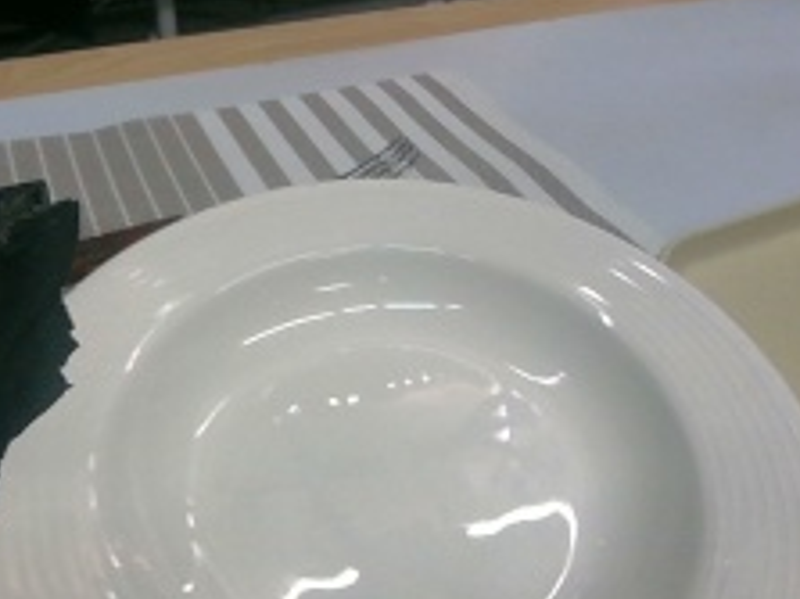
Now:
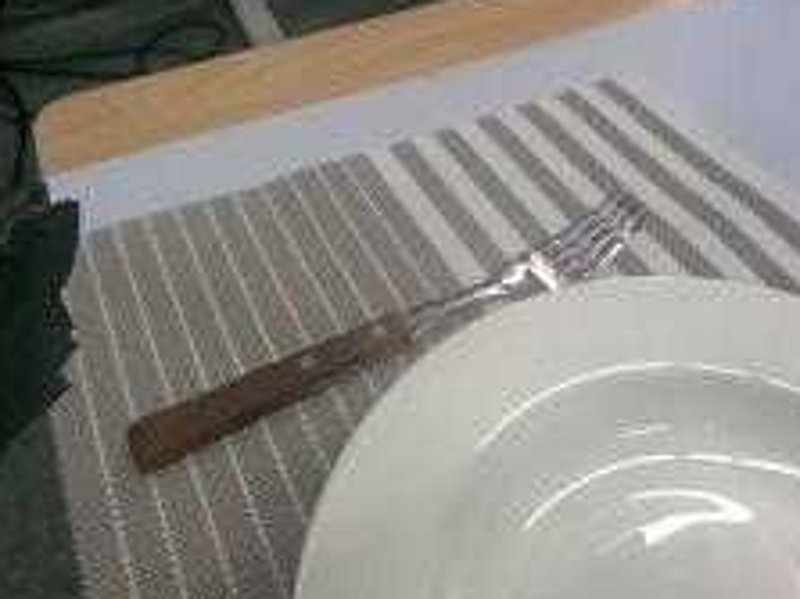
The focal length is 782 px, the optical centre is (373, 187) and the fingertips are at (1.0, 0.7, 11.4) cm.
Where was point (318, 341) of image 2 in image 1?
[107, 232]
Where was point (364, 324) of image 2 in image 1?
[149, 221]
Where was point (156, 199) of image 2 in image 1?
out of view
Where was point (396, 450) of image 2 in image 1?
[130, 285]
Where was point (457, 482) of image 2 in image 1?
[184, 317]
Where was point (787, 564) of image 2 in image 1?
[481, 409]
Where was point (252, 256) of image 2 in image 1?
[67, 177]
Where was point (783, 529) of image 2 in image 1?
[486, 385]
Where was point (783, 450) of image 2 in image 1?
[493, 319]
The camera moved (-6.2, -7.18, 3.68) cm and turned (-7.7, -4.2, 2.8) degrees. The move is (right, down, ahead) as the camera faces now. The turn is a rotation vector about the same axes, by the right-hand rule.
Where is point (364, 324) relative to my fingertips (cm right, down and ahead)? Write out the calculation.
Same point in image 1: (149, 221)
Lens distortion: small
Without the rotation = (149, 221) rotated by (7.7, 4.2, -2.8) degrees = (209, 125)
Shift in y = 125 − 324 = -199 px
Pixels from centre = 125 − 187 = -62 px
Depth = (focal length × move down − pixels from centre × move ahead) / shift = (782 × (-7.18) − (-62) × 3.68) / (-199) = (-5614.76 − (-228.16)) / (-199) = -5386.6 / (-199) = 27.1 cm
Right of the camera = (x − centre x) × depth / focal length = (364 − 373) × 27.1 / 782 = -0.3 cm
Down from the camera = (y − centre y) × depth / focal length = (324 − 187) × 27.1 / 782 = 4.7 cm
Offset = (right, down, depth) − fingertips = (-0.3, 4.7, 27.1) − (1.0, 0.7, 11.4) = (-1.3, 4.0, 15.7) cm
Between the fingers? no
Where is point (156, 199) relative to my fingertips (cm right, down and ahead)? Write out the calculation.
Same point in image 1: out of view, so can't triangulate
Depth ≈ 33.8 cm
Right of the camera = (x − centre x) × depth / focal length = (156 − 373) × 33.8 / 782 = -9.4 cm
Down from the camera = (y − centre y) × depth / focal length = (199 − 187) × 33.8 / 782 = 0.5 cm
Offset = (right, down, depth) − fingertips = (-9.4, 0.5, 33.8) − (1.0, 0.7, 11.4) = (-10.4, -0.2, 22.4) cm
Between the fingers? no
